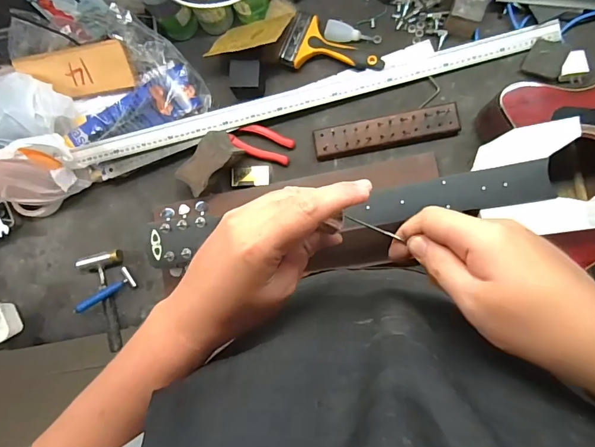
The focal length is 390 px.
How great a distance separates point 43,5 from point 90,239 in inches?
16.15

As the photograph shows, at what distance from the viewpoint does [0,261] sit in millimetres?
778

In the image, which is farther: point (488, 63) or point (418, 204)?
point (488, 63)

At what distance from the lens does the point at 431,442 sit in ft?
0.588

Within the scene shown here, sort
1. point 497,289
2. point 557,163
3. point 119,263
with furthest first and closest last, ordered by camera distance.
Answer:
point 119,263 > point 557,163 > point 497,289

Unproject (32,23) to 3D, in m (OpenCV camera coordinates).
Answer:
(-0.433, -0.327, 0.645)

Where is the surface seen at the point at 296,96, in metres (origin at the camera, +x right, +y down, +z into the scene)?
(-0.002, -0.225, 0.693)

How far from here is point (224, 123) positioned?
701 mm

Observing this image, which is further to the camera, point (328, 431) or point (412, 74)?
point (412, 74)

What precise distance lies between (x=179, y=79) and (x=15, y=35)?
27.3 cm

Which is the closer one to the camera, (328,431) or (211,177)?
(328,431)

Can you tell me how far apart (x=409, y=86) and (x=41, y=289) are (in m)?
0.784

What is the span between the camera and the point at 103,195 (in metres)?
0.761

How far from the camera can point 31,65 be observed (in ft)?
2.225

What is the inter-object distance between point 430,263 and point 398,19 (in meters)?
0.588

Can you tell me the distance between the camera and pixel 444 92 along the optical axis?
0.700 metres

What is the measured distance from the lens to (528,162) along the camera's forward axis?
0.550m

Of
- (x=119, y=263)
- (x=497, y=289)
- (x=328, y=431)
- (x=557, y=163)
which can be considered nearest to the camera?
(x=328, y=431)

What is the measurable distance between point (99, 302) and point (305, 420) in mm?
624

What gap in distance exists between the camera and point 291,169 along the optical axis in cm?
71.7

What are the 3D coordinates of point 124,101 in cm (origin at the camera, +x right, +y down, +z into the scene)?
(-31.0, -21.9, 70.6)

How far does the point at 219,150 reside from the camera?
648 millimetres

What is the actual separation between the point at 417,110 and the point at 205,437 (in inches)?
24.04
